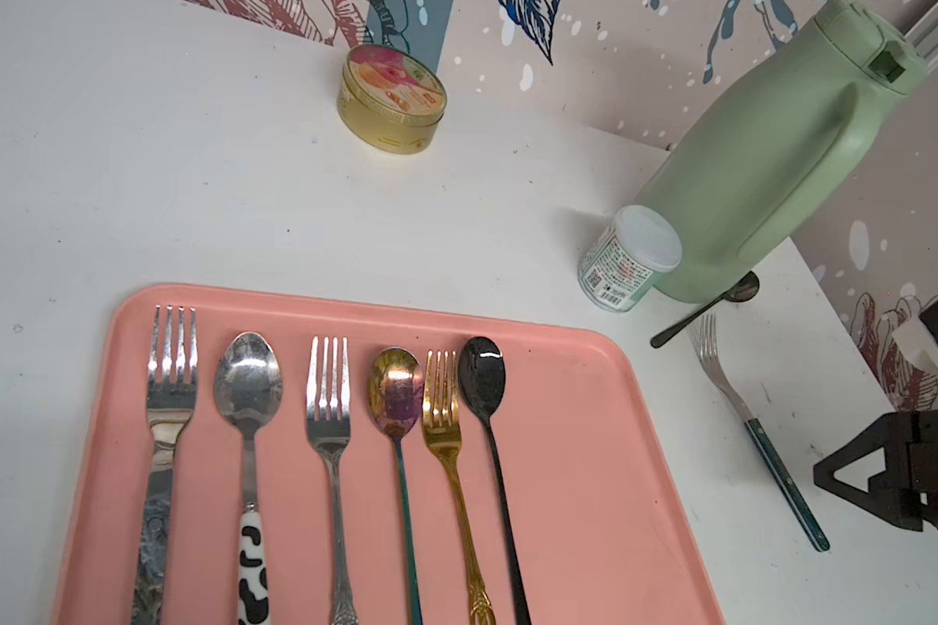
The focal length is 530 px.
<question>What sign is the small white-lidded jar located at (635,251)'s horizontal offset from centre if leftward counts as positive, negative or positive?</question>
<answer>Negative</answer>
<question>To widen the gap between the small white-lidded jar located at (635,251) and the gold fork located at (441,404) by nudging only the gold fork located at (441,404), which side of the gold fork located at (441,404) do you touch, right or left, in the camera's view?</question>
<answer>Right</answer>
